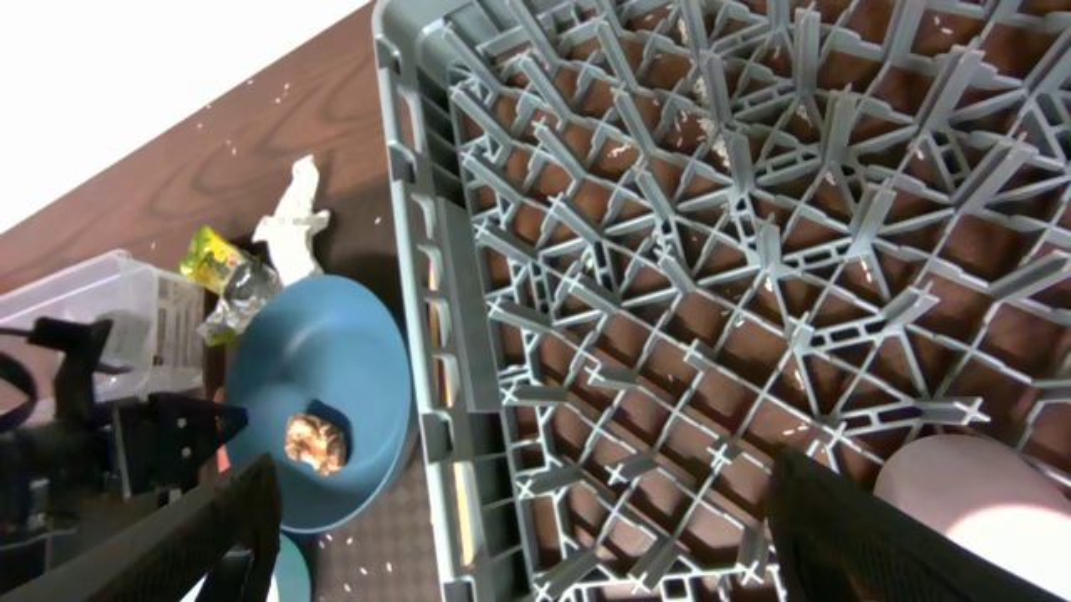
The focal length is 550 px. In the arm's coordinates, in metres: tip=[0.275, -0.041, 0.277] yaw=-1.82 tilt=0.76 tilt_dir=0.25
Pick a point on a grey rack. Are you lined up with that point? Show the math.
Grey rack: pixel (720, 249)
Where the gripper would land if lowered vertically: (713, 443)
Gap right in the picture ≈ 0.013 m
Gap up in the picture ≈ 0.125 m
Picture right, in the arm's axes = (cos(yaw), sin(yaw)) = (cos(-1.82), sin(-1.82)) = (-0.247, -0.969)
Picture up, in the arm's axes = (-sin(yaw), cos(yaw)) = (0.969, -0.247)
Move = gap right × picture right + gap up × picture up = 0.013 × (-0.247, -0.969) + 0.125 × (0.969, -0.247) = (0.118, -0.043) m
Target = tip + move = (0.275, -0.041) + (0.118, -0.043) = (0.393, -0.084) m
Length of the move = √(0.118² + (-0.043)²) = 0.126 m
Lined up (within 0.02 m)? 0.126 ≥ 0.02, so no
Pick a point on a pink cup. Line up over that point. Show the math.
Pink cup: pixel (988, 502)
Where the gripper would land if lowered vertically: (713, 443)
Gap right in the picture ≈ 0.111 m
Gap up in the picture ≈ -0.017 m
Picture right, in the arm's axes = (cos(yaw), sin(yaw)) = (cos(-1.82), sin(-1.82)) = (-0.247, -0.969)
Picture up, in the arm's axes = (-sin(yaw), cos(yaw)) = (0.969, -0.247)
Move = gap right × picture right + gap up × picture up = 0.111 × (-0.247, -0.969) + (-0.017) × (0.969, -0.247) = (-0.044, -0.103) m
Target = tip + move = (0.275, -0.041) + (-0.044, -0.103) = (0.231, -0.144) m
Length of the move = √((-0.044)² + (-0.103)²) = 0.112 m
Already lined up (within 0.02 m)? 0.112 ≥ 0.02, so no
